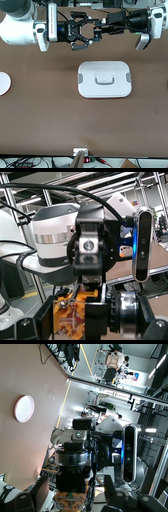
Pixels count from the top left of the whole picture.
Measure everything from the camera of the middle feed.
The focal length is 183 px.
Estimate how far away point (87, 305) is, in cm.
12.9
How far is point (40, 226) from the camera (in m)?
0.30
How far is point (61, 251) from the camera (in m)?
0.30
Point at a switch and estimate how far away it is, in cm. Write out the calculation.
Location: (74, 315)
Endpoints: (53, 308), (84, 318)
Size in pixels = sqrt((84 - 53)^2 + (318 - 308)^2) = 33 px
Real size ≈ 2.4 cm
Distance = focal length * real size / size in pixels = 183 * 2.4 / 33 = 13.3 cm
